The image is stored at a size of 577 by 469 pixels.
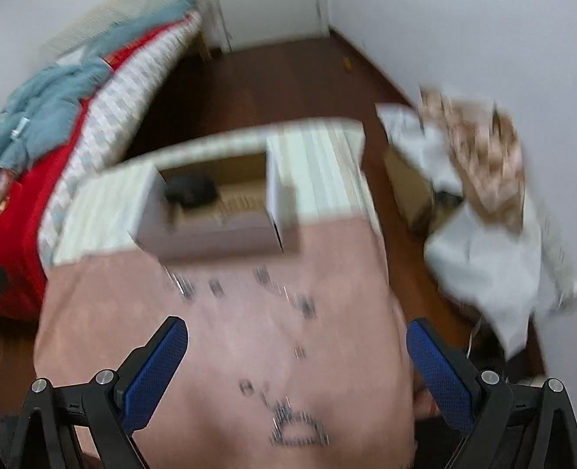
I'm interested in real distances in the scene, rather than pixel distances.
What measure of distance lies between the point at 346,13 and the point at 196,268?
204.7 centimetres

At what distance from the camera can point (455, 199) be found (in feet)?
2.105

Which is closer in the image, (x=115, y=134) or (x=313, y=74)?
(x=115, y=134)

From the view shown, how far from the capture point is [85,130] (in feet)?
1.908

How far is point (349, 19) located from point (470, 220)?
5.596ft

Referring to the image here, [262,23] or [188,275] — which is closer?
[188,275]

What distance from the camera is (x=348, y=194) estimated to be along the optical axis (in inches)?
14.81

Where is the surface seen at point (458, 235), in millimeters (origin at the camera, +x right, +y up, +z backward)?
(459, 0, -626)

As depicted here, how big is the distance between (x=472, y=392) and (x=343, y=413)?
0.748 ft

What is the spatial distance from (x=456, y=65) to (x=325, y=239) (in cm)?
85.1

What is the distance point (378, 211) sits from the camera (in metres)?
0.896

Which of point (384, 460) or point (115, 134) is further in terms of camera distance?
point (115, 134)

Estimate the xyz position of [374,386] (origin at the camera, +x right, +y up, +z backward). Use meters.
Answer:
(0.091, -0.161, -0.244)

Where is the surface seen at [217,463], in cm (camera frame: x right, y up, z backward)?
(-8.2, -25.3, -21.1)

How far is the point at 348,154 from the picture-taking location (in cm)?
43.8

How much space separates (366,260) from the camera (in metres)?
0.321

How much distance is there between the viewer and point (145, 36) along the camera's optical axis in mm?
1151

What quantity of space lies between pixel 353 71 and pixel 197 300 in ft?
5.492

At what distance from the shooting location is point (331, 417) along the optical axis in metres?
0.231

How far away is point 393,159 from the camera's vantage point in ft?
2.663

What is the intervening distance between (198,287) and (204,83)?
5.720ft

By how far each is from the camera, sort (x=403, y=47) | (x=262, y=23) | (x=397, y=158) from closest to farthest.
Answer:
(x=397, y=158) < (x=403, y=47) < (x=262, y=23)

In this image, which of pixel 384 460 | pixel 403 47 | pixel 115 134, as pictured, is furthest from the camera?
pixel 403 47
